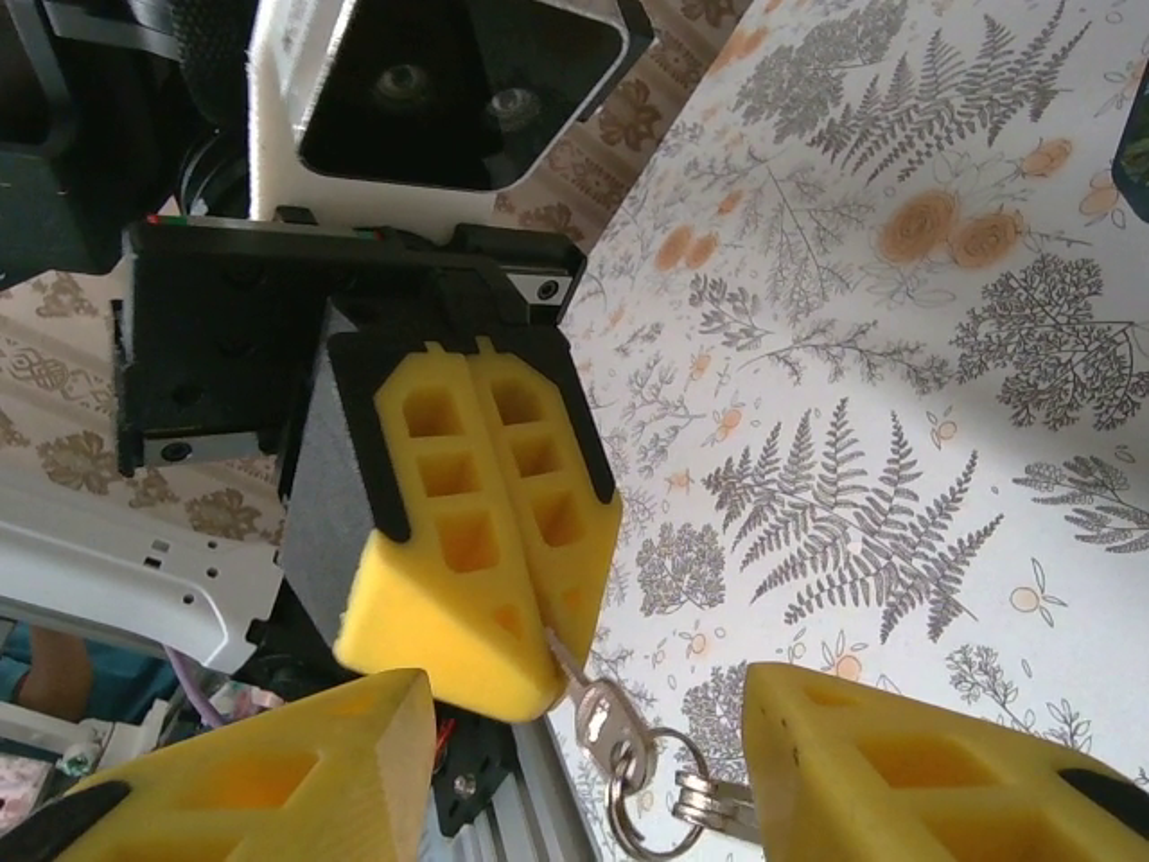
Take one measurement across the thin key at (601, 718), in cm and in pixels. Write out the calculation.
Actual size ≈ 2.7 cm
Edge pixels: (546, 634), (645, 784)
Apparent size = sqrt((645 - 546)^2 + (784 - 634)^2) = 180 px
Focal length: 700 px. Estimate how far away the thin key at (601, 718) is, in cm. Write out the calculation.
Distance from the camera = focal length * actual size / apparent size = 700 * 2.7 / 180 = 10.5 cm
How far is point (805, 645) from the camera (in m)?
0.280
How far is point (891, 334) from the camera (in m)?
0.317
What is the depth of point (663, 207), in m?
0.575
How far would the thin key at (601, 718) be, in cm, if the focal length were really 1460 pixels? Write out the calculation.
Distance from the camera = focal length * actual size / apparent size = 1460 * 2.7 / 180 = 21.9 cm
